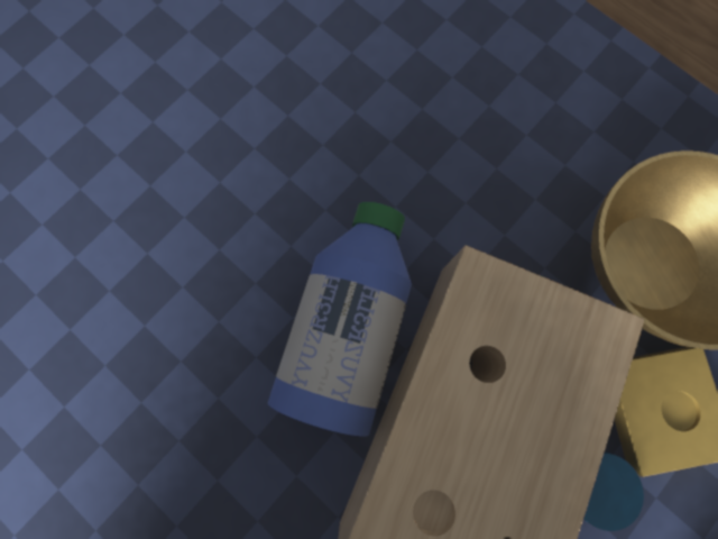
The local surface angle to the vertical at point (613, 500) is 90 deg.
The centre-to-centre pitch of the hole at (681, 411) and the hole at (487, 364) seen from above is 133 mm.
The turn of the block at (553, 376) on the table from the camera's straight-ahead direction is 23 deg.
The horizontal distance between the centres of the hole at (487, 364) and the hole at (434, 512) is 73 mm.
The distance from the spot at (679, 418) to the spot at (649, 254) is 102 mm.
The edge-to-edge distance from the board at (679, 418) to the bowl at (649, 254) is 15 mm.
